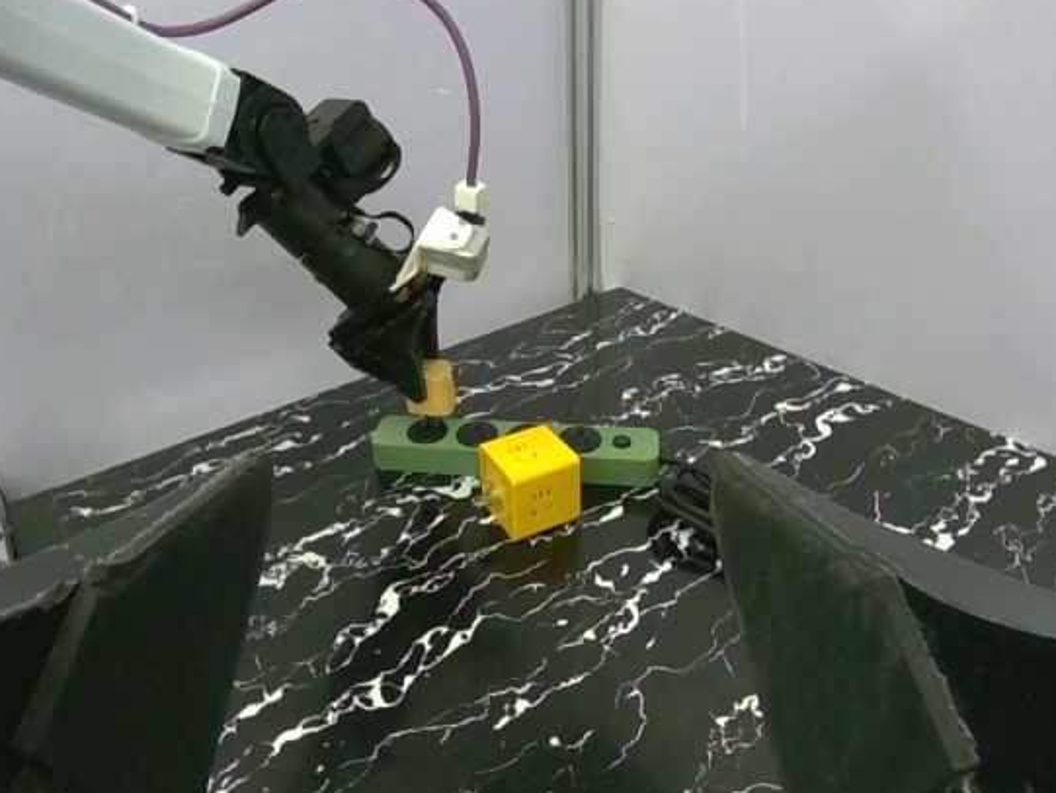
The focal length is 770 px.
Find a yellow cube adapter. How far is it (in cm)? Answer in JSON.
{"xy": [531, 471], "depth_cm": 56.8}
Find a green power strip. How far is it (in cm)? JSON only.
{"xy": [408, 444], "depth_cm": 66.6}
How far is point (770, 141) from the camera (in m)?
0.767
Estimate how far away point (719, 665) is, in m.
0.472
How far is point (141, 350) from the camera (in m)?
0.755
